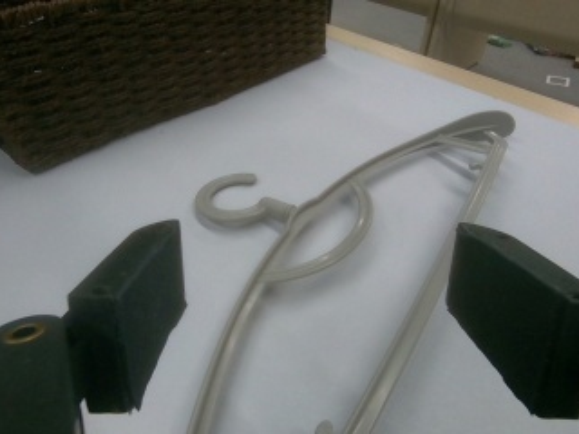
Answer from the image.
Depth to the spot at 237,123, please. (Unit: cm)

39.2 cm

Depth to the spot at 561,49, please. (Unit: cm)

138.5 cm

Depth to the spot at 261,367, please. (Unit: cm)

21.2 cm

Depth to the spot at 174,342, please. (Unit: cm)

22.1 cm

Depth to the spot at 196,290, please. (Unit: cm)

24.7 cm

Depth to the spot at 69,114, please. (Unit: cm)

32.5 cm

